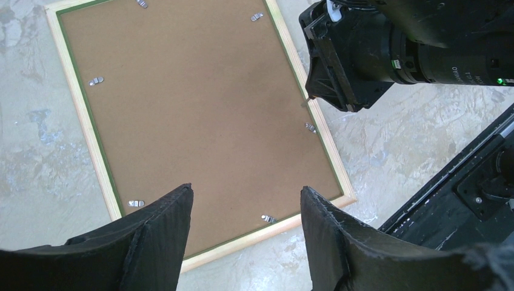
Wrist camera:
Prompt: How far do I need to slide sideways to line up with the small metal clip seen at <257, 15> (centimetres)? Format: JSON Use signs: + is left.
Response: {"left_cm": -0.4}

Prompt: From the tips of the fingers, how far is it to the small metal fastener seen at <99, 79> (centimetres)? Format: JSON
Response: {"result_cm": 35.8}

Prompt: How far does the hand need to go straight ahead to be even with the small metal clip seen at <257, 15> (centimetres)? Format: JSON
Response: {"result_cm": 35.4}

